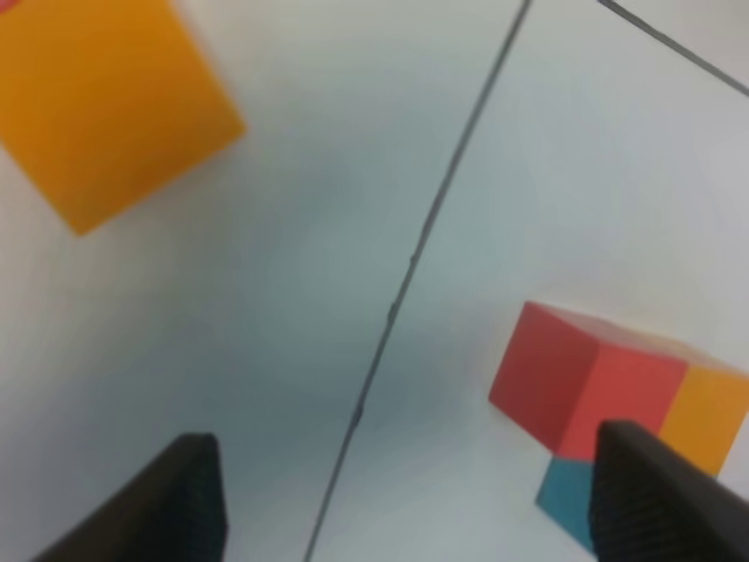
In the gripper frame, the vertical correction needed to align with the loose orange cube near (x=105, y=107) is 0.054 metres up.
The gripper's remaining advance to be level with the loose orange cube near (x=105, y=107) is 0.039 metres.
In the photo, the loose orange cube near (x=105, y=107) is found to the left of the gripper.
